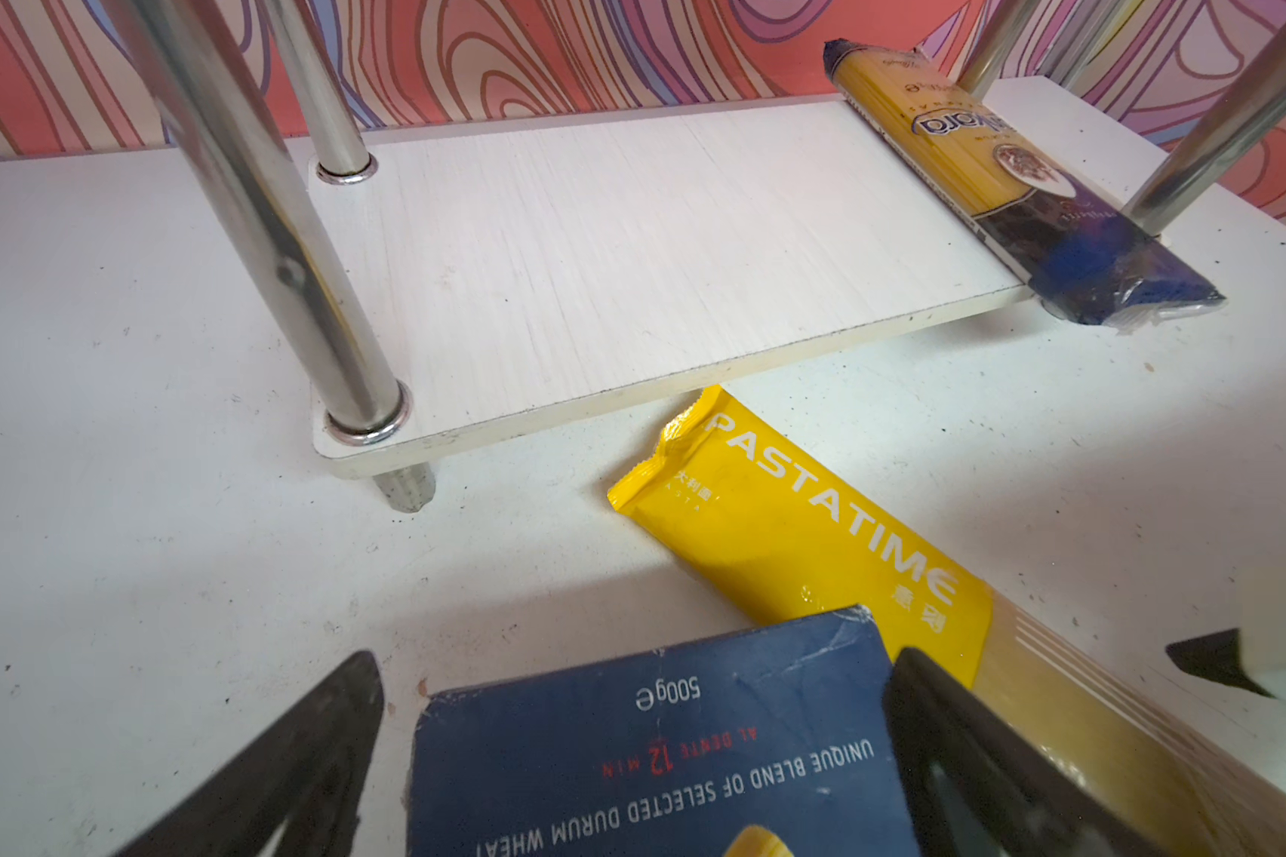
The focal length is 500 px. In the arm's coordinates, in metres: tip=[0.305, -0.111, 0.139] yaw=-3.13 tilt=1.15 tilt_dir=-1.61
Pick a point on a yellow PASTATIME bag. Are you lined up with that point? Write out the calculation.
Yellow PASTATIME bag: pixel (744, 506)
Going straight down, the gripper lands at: (603, 730)
Gap right in the picture ≈ 0.069 m
Gap up in the picture ≈ 0.091 m
Picture right, in the arm's axes = (cos(yaw), sin(yaw)) = (cos(-3.13), sin(-3.13)) = (-1.000, -0.012)
Picture up, in the arm's axes = (-sin(yaw), cos(yaw)) = (0.012, -1.000)
Move = gap right · picture right + gap up · picture up = 0.069 · (-1.000, -0.012) + 0.091 · (0.012, -1.000) = (-0.068, -0.092) m
Target = tip + move = (0.305, -0.111) + (-0.068, -0.092) = (0.237, -0.203) m
Length of the move = √((-0.068)² + (-0.092)²) = 0.114 m
Lined up (within 0.02 m)? 0.114 ≥ 0.02, so no
